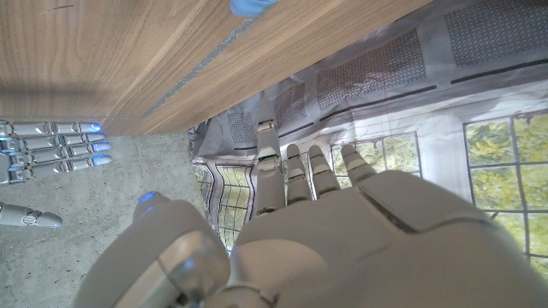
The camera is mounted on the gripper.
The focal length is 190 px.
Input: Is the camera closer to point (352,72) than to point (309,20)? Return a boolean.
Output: false
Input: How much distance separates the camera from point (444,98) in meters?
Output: ~0.338 m
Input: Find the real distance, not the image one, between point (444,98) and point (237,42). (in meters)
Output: ~0.381 m
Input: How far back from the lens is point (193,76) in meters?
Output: ~0.426 m
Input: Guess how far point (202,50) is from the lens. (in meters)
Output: ~0.341 m
